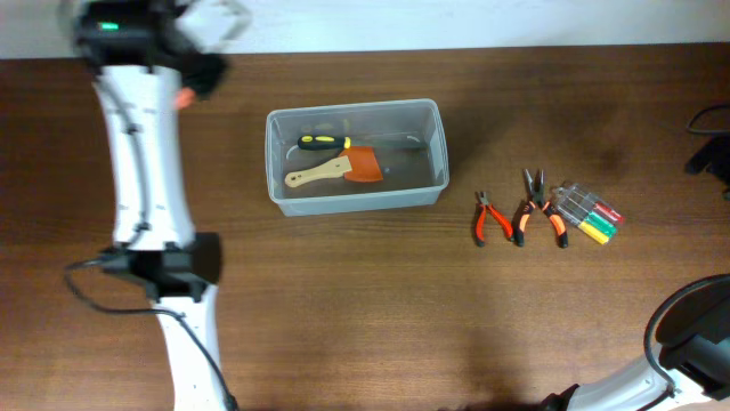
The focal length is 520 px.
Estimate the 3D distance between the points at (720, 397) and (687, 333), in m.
0.080
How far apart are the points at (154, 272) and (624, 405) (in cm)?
55.4
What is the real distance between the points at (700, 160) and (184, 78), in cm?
70.8
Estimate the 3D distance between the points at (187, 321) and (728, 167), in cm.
72.1
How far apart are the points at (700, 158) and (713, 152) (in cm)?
1.6
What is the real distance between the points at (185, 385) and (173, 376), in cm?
1.8
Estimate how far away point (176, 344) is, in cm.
62.1
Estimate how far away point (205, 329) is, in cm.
64.1
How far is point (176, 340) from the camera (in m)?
0.619
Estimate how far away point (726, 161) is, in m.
0.694
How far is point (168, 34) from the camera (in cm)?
50.0
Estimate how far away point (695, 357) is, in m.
0.496
